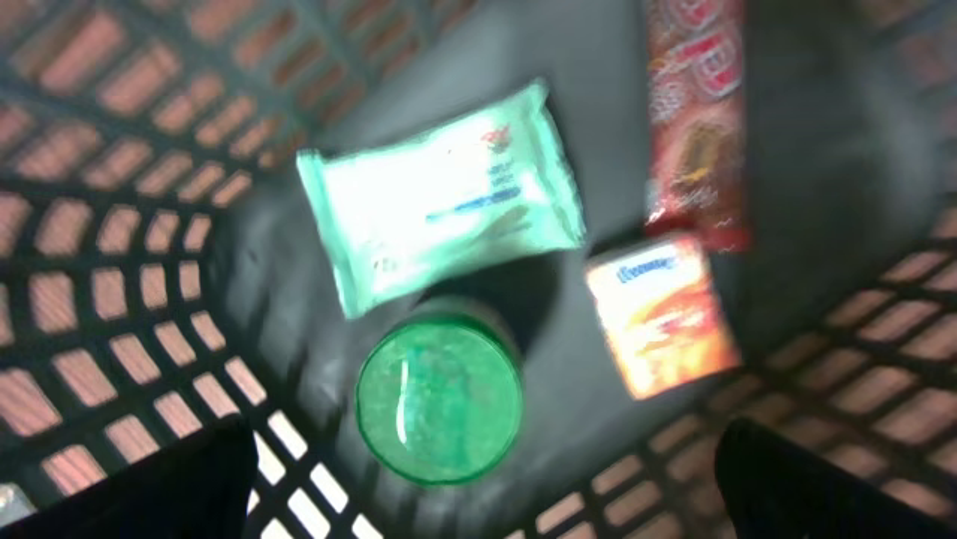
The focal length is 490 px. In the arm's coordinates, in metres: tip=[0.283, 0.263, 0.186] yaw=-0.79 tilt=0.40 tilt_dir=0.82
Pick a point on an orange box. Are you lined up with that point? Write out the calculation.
Orange box: at (663, 318)
Where the gripper would land: (484, 349)
Gap right in the picture ≈ 0.086 m
Gap up in the picture ≈ 0.003 m
Picture right, in the arm's axes = (cos(yaw), sin(yaw)) = (cos(-0.79), sin(-0.79)) = (0.704, -0.710)
Picture up, in the arm's axes = (-sin(yaw), cos(yaw)) = (0.710, 0.704)
Move = gap right * picture right + gap up * picture up = 0.086 * (0.704, -0.710) + 0.003 * (0.710, 0.704) = (0.063, -0.059) m
Target = tip + move = (0.283, 0.263) + (0.063, -0.059) = (0.346, 0.204) m
Distance to move = sqrt(0.063^2 + (-0.059)^2) = 0.086 m
Lined up (within 0.02 m)? 0.086 >= 0.02, so no
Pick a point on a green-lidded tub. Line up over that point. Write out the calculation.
Green-lidded tub: at (438, 404)
Where the gripper would land: (484, 349)
Gap right in the picture ≈ -0.016 m
Gap up in the picture ≈ -0.021 m
Picture right, in the arm's axes = (cos(yaw), sin(yaw)) = (cos(-0.79), sin(-0.79)) = (0.704, -0.710)
Picture up, in the arm's axes = (-sin(yaw), cos(yaw)) = (0.710, 0.704)
Move = gap right * picture right + gap up * picture up = -0.016 * (0.704, -0.710) + (-0.021) * (0.710, 0.704) = (-0.026, -0.003) m
Target = tip + move = (0.283, 0.263) + (-0.026, -0.003) = (0.257, 0.260) m
Distance to move = sqrt((-0.026)^2 + (-0.003)^2) = 0.026 m
Lined up already (within 0.02 m)? 0.026 >= 0.02, so no
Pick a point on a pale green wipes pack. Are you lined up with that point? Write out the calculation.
Pale green wipes pack: at (441, 195)
Where the gripper would land: (484, 349)
Gap right in the picture ≈ -0.022 m
Gap up in the picture ≈ 0.061 m
Picture right, in the arm's axes = (cos(yaw), sin(yaw)) = (cos(-0.79), sin(-0.79)) = (0.704, -0.710)
Picture up, in the arm's axes = (-sin(yaw), cos(yaw)) = (0.710, 0.704)
Move = gap right * picture right + gap up * picture up = -0.022 * (0.704, -0.710) + 0.061 * (0.710, 0.704) = (0.028, 0.059) m
Target = tip + move = (0.283, 0.263) + (0.028, 0.059) = (0.311, 0.322) m
Distance to move = sqrt(0.028^2 + 0.059^2) = 0.065 m
Lined up (within 0.02 m)? 0.065 >= 0.02, so no
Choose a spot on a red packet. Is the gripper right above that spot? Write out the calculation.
Red packet: at (696, 111)
Where the gripper would land: (484, 349)
Gap right in the picture ≈ 0.103 m
Gap up in the picture ≈ 0.104 m
Picture right, in the arm's axes = (cos(yaw), sin(yaw)) = (cos(-0.79), sin(-0.79)) = (0.704, -0.710)
Picture up, in the arm's axes = (-sin(yaw), cos(yaw)) = (0.710, 0.704)
Move = gap right * picture right + gap up * picture up = 0.103 * (0.704, -0.710) + 0.104 * (0.710, 0.704) = (0.146, 0.000) m
Target = tip + move = (0.283, 0.263) + (0.146, 0.000) = (0.429, 0.263) m
Distance to move = sqrt(0.146^2 + 0.000^2) = 0.146 m
Lined up (within 0.02 m)? 0.146 >= 0.02, so no
